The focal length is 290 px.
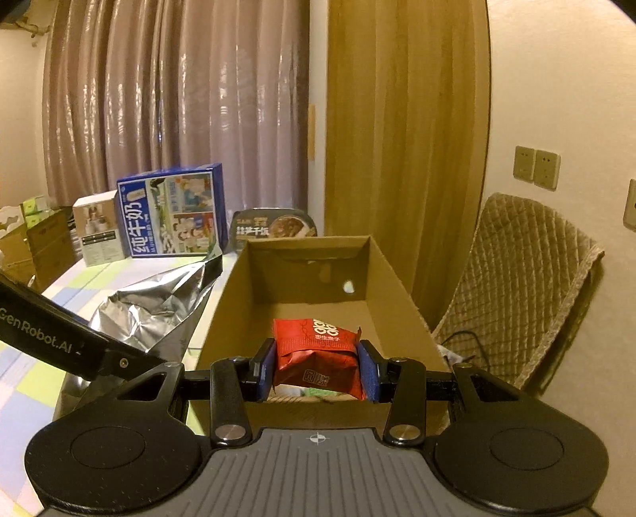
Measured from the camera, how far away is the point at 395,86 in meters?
0.661

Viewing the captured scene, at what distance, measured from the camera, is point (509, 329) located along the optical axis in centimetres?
60.5

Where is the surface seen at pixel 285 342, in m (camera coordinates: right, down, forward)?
(-0.014, 0.030, 0.132)

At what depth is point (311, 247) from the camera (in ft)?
1.621

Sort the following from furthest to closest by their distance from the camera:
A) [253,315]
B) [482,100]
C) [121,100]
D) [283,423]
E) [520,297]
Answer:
[121,100] > [482,100] > [520,297] > [253,315] > [283,423]

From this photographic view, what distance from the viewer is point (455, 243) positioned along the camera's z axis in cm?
90.1

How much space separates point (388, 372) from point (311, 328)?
1.97 inches

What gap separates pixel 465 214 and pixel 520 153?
28.4cm

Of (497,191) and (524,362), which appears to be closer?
(524,362)

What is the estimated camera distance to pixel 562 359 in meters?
0.491

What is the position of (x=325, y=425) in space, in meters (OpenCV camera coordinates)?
(0.008, 0.118, 0.214)

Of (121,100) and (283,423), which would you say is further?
(121,100)

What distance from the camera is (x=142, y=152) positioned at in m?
1.361

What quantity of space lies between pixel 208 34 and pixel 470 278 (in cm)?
171.7

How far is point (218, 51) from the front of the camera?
1.193 metres

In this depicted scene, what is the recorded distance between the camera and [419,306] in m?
1.009

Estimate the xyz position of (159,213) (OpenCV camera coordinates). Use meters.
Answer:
(-0.398, -0.157, 0.669)

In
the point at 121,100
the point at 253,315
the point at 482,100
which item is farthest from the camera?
the point at 121,100

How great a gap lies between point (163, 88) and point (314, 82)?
0.842 m

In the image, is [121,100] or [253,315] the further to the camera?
[121,100]

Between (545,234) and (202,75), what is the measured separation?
65.91 inches

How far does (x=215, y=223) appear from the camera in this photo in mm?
697

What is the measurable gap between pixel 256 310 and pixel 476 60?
0.918 m
